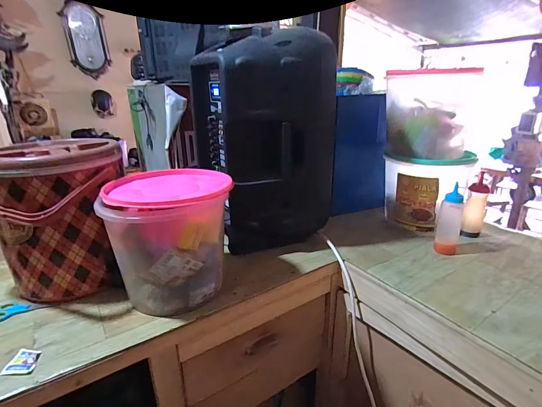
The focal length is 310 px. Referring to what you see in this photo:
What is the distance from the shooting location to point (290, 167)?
0.792m

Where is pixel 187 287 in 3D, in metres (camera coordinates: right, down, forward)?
(-0.166, 0.167, 0.620)

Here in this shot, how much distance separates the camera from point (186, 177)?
2.442 feet

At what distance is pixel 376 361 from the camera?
0.797 m

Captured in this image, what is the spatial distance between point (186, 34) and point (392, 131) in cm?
91.1

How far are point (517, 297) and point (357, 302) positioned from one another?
32.9cm

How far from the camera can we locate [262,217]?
0.813 metres

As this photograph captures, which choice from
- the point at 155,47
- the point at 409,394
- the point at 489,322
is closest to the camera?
the point at 489,322

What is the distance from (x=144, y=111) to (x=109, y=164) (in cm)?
78.2

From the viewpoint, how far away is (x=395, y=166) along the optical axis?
94.8cm

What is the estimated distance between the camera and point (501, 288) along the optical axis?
683 millimetres

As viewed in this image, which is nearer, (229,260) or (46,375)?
(46,375)

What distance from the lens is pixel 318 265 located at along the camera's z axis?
0.784m

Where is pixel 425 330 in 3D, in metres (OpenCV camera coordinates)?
(0.319, 0.263, 0.650)

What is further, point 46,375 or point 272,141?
point 272,141

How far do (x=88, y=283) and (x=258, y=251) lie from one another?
1.336 feet

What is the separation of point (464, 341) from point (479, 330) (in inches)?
1.30

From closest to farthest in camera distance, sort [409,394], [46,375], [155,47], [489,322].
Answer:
[46,375] → [489,322] → [409,394] → [155,47]

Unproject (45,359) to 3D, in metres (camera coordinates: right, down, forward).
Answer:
(-0.388, 0.268, 0.540)

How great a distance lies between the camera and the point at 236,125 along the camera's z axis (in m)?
0.721

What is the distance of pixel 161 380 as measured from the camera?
0.624 m

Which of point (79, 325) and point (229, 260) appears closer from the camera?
point (79, 325)

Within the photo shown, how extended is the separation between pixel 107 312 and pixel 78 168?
0.300 m
